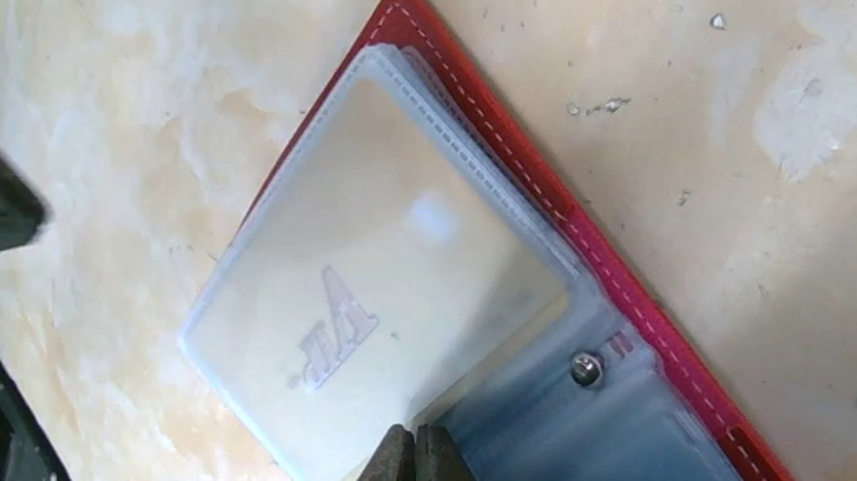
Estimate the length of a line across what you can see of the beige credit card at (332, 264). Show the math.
Real size ~ 5.9 cm
Edges: (269, 189), (448, 403)
Apparent size = sqrt((448 - 269)**2 + (403 - 189)**2) = 279 px
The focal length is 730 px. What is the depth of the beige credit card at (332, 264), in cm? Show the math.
Distance from the camera = focal length * real size / apparent size = 730 * 5.9 / 279 = 15.4 cm
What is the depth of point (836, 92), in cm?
9.8
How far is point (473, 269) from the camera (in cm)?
13.0
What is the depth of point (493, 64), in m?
0.131
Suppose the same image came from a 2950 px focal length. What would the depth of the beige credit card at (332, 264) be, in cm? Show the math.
Distance from the camera = focal length * real size / apparent size = 2950 * 5.9 / 279 = 62.4 cm
